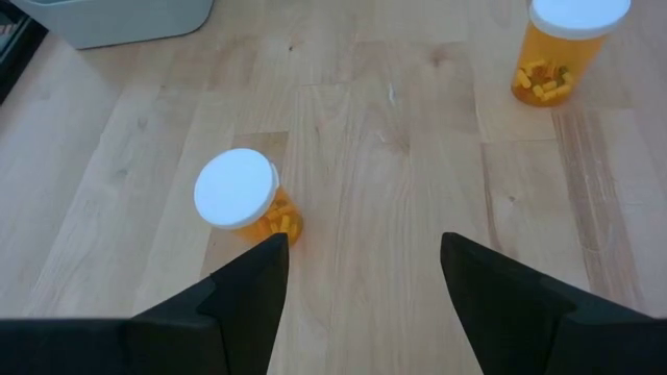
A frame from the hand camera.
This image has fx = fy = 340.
The distance from the camera to pixel x=639, y=206 comes out to 7.4 inches.
The distance from the camera to pixel x=228, y=153 is 7.3 inches.
The distance separating pixel x=315, y=336 and pixel x=639, y=206 is roughly 7.8 inches.
Measured point to point, pixel x=640, y=60 and pixel x=442, y=77 are 5.1 inches apart.
The z-distance from the camera to pixel x=442, y=77 is 10.1 inches.
Checking pixel x=640, y=60 against pixel x=315, y=336, the one with less depth is pixel x=315, y=336.
